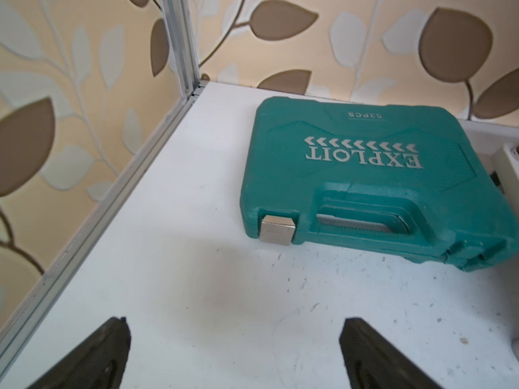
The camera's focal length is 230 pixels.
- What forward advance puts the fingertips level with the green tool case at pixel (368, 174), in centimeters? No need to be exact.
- ~15 cm.
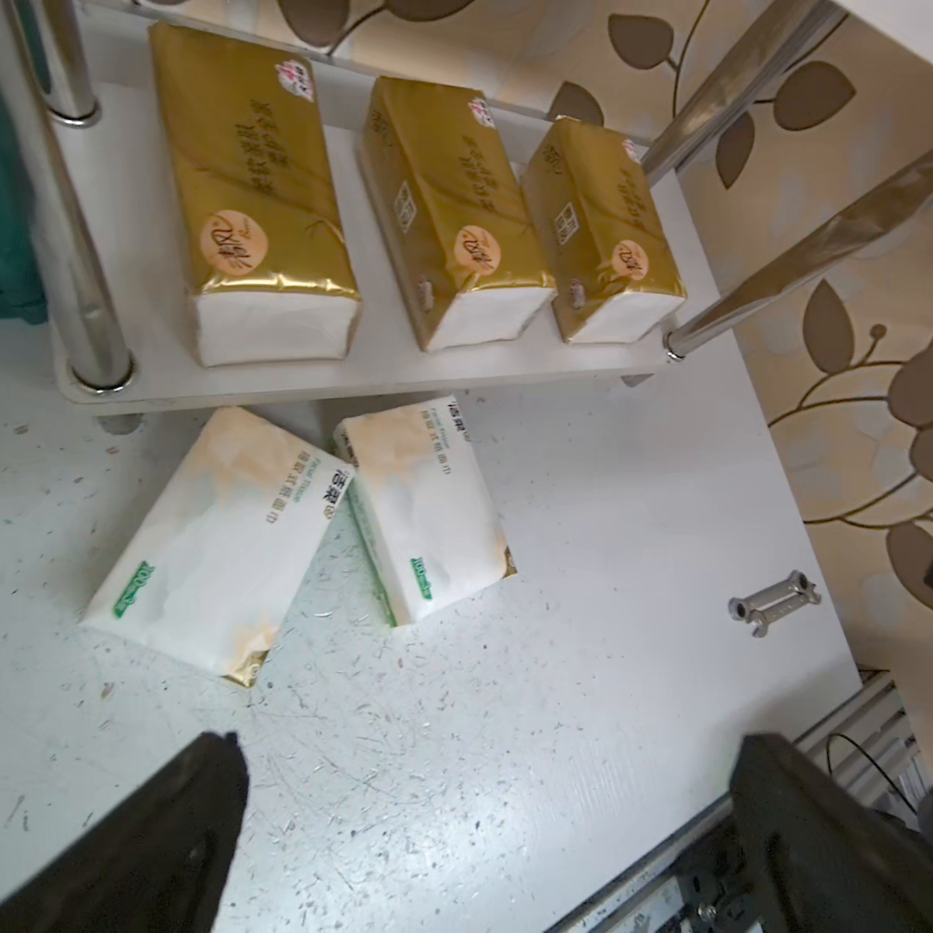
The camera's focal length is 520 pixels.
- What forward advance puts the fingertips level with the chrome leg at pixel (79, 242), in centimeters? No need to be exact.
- ~13 cm.
